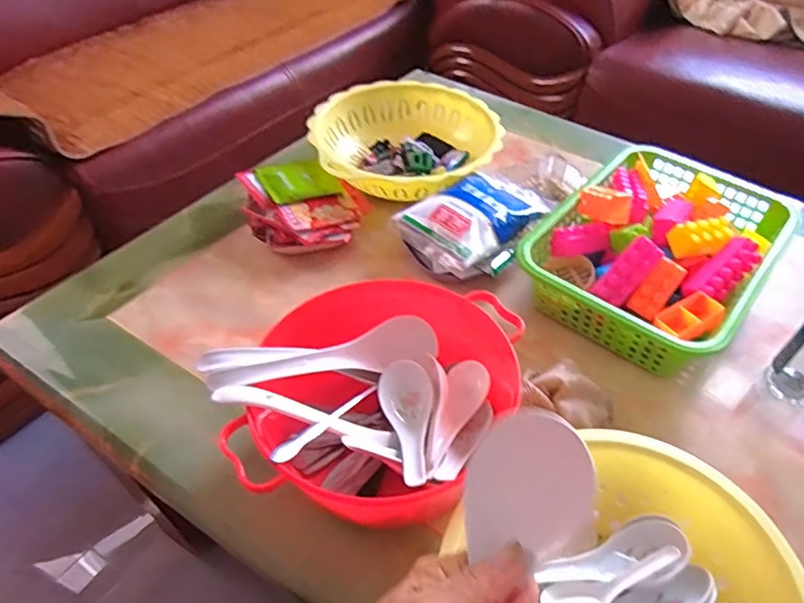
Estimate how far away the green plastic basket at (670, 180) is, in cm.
61.7
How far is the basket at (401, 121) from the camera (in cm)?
75.6
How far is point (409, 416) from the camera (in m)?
0.454
